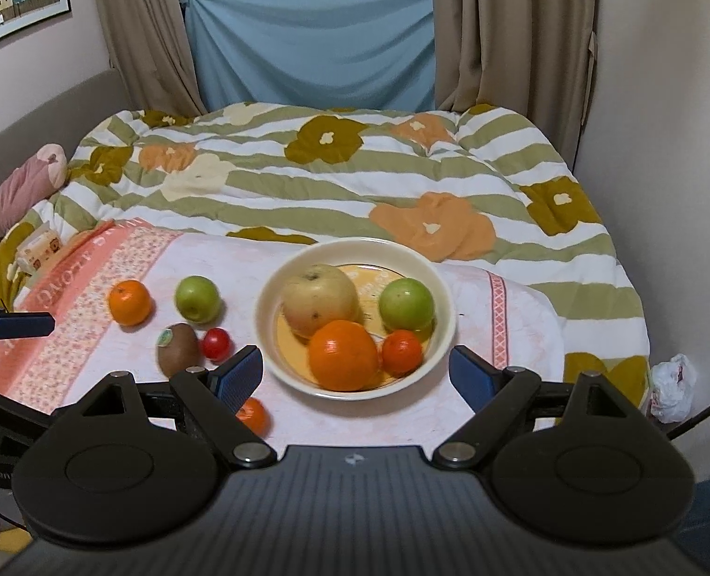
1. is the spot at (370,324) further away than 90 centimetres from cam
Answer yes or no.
No.
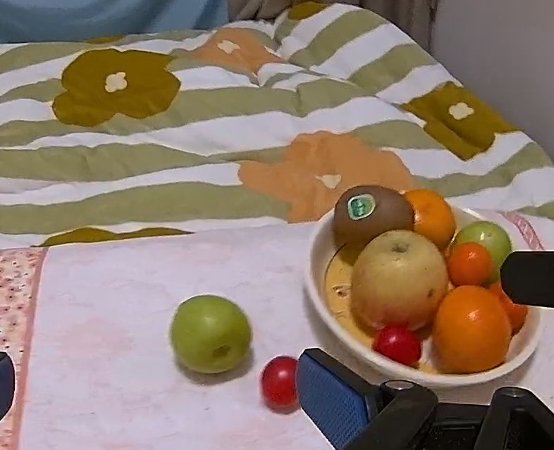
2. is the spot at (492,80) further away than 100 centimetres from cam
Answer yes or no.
Yes.
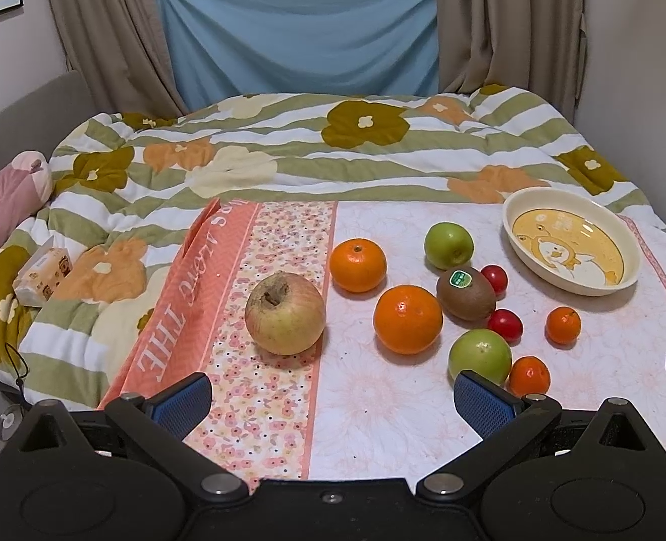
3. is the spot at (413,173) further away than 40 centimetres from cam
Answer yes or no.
Yes.
